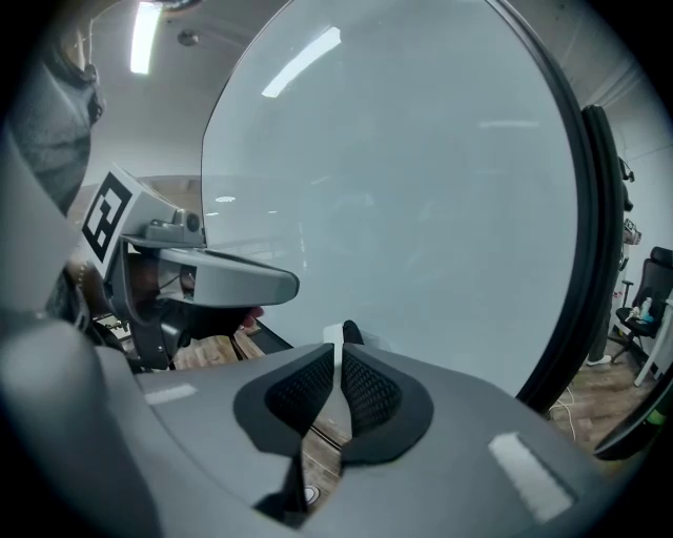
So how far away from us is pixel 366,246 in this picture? 7 in.
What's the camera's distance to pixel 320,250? 8 in.
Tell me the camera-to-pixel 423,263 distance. 5 in.
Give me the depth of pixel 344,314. 8 in.
